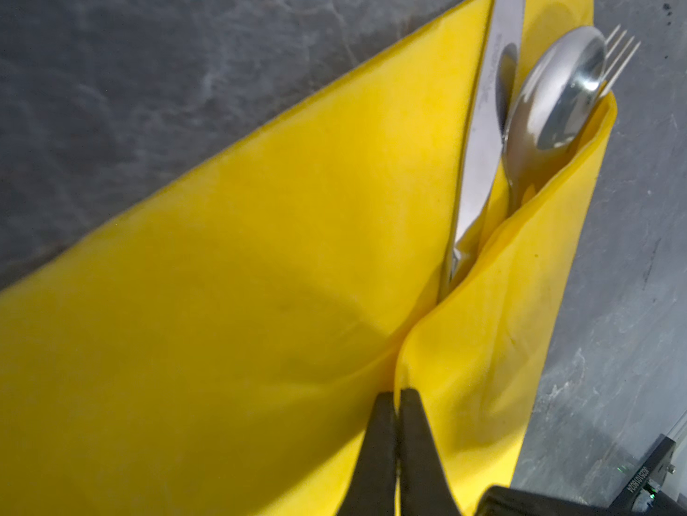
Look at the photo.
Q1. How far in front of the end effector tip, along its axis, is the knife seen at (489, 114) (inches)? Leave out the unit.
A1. 1.4

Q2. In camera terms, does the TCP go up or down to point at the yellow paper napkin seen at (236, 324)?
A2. up

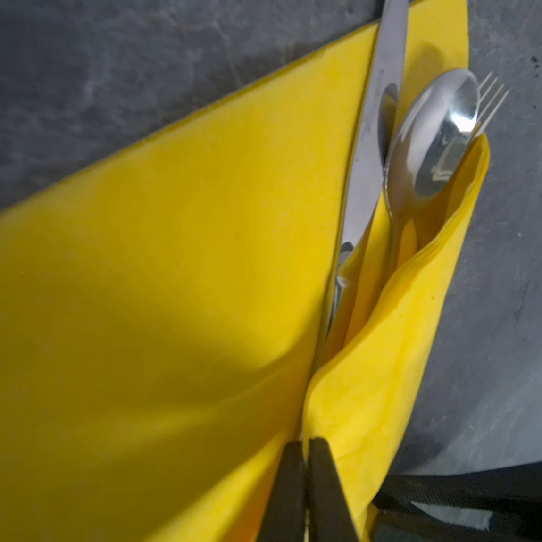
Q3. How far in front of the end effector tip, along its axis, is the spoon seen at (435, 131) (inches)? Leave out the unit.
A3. 1.7

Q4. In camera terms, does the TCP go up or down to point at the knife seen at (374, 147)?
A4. up

